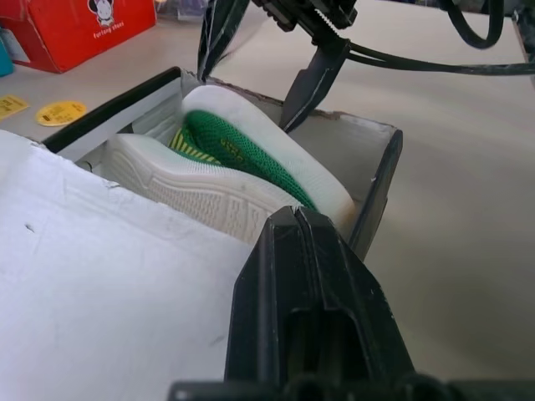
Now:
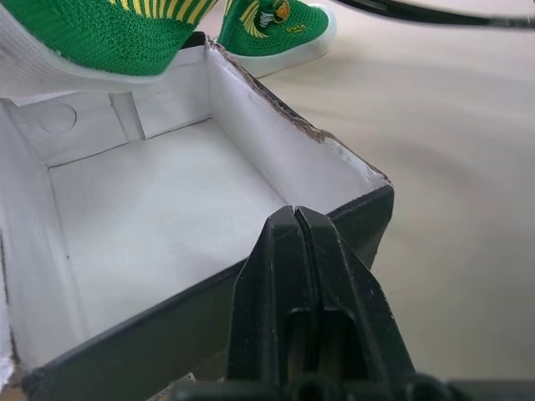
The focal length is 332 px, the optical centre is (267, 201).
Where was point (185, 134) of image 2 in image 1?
hidden
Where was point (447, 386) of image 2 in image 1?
on the gripper
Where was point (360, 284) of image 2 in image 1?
on the gripper
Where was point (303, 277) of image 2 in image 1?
on the gripper
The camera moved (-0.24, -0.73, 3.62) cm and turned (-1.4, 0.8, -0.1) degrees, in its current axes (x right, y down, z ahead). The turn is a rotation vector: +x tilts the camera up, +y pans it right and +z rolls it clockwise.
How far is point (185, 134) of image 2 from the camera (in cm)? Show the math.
In image 1: hidden, so can't triangulate
Depth ≈ 22.4 cm
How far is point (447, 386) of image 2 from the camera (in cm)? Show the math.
In image 1: it moves with the camera, so can't triangulate
Depth ≈ 4.9 cm
